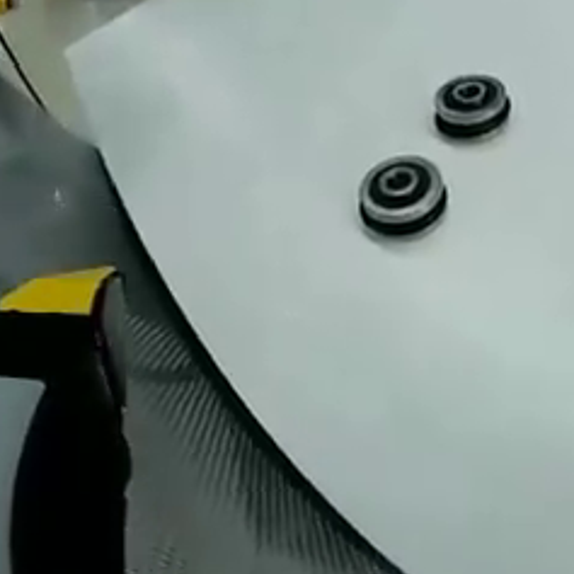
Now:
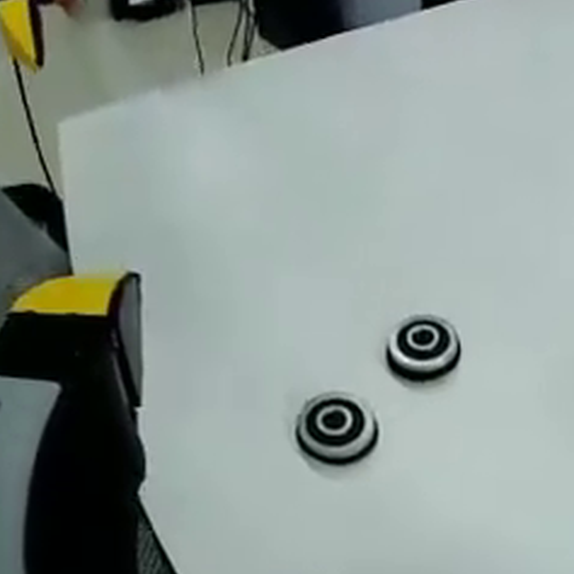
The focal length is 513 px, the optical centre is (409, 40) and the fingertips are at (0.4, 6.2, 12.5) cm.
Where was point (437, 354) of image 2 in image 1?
[486, 105]
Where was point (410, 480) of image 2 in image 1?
[479, 252]
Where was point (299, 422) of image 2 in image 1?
[360, 195]
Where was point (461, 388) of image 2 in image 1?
[514, 144]
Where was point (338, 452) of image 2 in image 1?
[406, 215]
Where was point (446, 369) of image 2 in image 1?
[498, 119]
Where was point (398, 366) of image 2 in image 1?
[448, 126]
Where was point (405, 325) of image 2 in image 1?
[449, 86]
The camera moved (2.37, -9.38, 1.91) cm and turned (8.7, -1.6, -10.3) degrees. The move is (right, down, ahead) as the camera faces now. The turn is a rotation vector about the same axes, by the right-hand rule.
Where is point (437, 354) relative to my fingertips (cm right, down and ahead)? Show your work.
Match in image 1: (486, 105)
Lens distortion: too large to triangulate
Depth: about 25.4 cm
Right of the camera: about 1.6 cm
Down from the camera: about 18.0 cm
From the fingertips = (right, down, depth) - fingertips = (1.6, 18.0, 25.4) - (0.4, 6.2, 12.5) = (1.2, 11.8, 12.9) cm
If I closed now, would that point be between the fingertips? no
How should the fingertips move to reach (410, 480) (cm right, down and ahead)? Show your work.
Match in image 1: (479, 252)
Lens distortion: too large to triangulate
Depth: about 18.9 cm
Right of the camera: about 0.0 cm
Down from the camera: about 22.4 cm
From the fingertips = (right, down, depth) - fingertips = (0.0, 22.4, 18.9) - (0.4, 6.2, 12.5) = (-0.4, 16.2, 6.4) cm
If I closed now, would that point be between the fingertips? no
